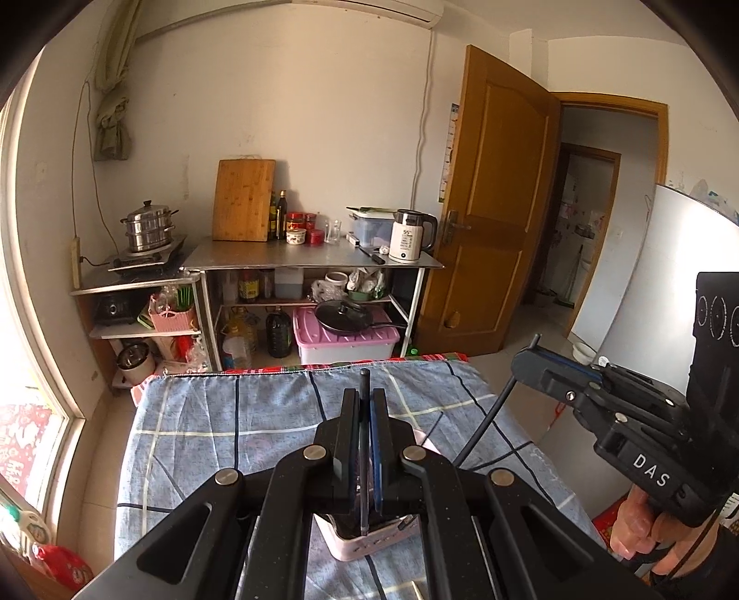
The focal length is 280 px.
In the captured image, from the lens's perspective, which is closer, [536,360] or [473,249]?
[536,360]

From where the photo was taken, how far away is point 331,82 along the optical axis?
110.6 cm

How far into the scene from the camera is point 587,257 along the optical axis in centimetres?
290.8

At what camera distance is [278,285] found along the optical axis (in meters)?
1.484

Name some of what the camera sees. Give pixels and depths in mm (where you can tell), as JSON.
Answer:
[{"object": "checked tabletop", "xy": [208, 429], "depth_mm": 427}, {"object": "black chopstick", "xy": [364, 383]}, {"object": "pink holder", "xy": [370, 545]}]

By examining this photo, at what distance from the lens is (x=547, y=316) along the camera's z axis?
2.841 m

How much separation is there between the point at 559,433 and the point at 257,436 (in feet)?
3.956

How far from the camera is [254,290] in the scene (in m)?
1.449

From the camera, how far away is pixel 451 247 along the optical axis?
143.1 cm

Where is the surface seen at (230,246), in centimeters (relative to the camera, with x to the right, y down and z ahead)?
(-67.4, -38.2, 126.0)

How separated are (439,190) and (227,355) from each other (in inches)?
62.86

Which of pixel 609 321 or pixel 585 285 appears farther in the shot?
pixel 585 285

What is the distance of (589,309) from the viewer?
7.102 feet

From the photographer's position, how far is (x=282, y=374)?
0.582m

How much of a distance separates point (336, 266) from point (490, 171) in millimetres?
963

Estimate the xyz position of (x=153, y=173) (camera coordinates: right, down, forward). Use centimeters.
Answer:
(-114.7, -80.5, 104.4)

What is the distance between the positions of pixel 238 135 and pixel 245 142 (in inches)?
2.40

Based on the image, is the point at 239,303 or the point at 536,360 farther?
the point at 239,303
